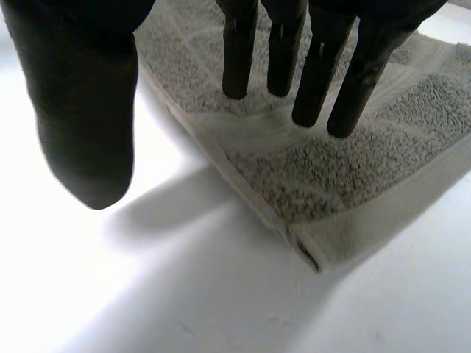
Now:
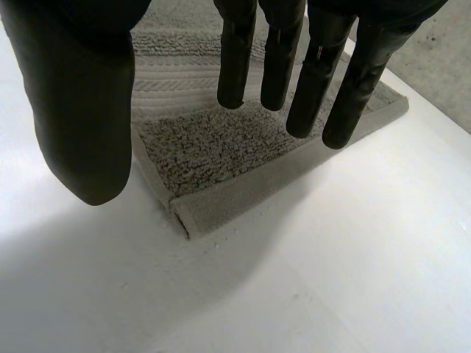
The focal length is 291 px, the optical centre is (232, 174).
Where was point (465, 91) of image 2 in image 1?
out of view
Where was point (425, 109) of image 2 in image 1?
out of view
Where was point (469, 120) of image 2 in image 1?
out of view
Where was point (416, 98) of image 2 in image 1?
out of view
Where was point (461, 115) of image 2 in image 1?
out of view
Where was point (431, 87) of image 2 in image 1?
out of view
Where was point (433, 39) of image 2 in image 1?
out of view
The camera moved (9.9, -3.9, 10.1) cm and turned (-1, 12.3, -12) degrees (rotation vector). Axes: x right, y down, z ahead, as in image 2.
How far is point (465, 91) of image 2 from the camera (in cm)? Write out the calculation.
Match in image 1: out of view, so can't triangulate
Depth by eye ≈ 49.5 cm
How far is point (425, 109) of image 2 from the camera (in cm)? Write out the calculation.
Match in image 1: out of view, so can't triangulate
Depth by eye ≈ 49.2 cm
